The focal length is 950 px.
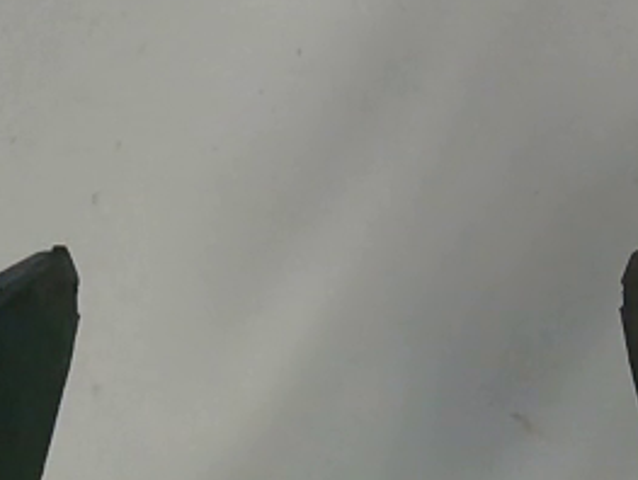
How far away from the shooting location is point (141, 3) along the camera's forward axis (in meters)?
0.339

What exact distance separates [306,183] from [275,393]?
7.0cm

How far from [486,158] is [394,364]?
72 mm

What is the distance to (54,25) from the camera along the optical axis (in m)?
0.347

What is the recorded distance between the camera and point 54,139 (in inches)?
13.50

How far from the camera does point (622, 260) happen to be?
0.950 feet

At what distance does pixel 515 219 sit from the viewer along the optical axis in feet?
0.981

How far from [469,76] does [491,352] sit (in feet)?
0.292

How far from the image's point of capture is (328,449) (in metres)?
0.309

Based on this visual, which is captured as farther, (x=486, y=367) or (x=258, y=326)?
(x=258, y=326)

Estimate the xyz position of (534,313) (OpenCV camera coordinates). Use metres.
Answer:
(0.067, 0.023, 0.295)

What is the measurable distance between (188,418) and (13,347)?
0.203 metres

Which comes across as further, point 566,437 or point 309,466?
point 309,466

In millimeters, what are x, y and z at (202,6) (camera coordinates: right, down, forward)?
(-41, -83, 332)

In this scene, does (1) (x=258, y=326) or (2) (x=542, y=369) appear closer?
(2) (x=542, y=369)

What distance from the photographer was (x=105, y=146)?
33.8cm

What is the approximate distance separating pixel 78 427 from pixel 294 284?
9.0cm

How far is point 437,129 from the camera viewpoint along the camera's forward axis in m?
0.308

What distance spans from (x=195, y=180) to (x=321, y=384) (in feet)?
0.267

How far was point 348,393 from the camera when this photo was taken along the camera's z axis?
0.309m

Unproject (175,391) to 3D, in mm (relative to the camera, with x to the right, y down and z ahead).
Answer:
(-47, 50, 324)
